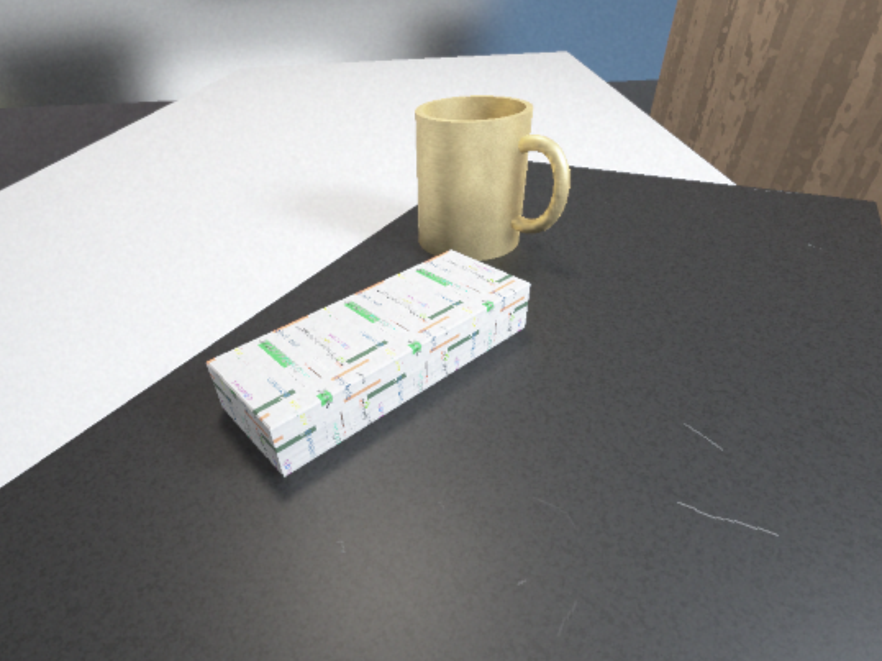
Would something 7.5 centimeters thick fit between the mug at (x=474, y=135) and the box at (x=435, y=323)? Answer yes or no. no
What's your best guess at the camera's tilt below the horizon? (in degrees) 34 deg
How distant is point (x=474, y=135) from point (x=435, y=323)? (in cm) 14.1 centimeters
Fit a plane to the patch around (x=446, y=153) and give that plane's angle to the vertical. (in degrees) 0 deg
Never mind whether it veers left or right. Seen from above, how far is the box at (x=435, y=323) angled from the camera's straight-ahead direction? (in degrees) 45 deg
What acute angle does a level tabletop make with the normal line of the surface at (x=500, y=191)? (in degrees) 0 deg
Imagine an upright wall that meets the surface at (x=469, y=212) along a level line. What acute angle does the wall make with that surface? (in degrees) 0 deg
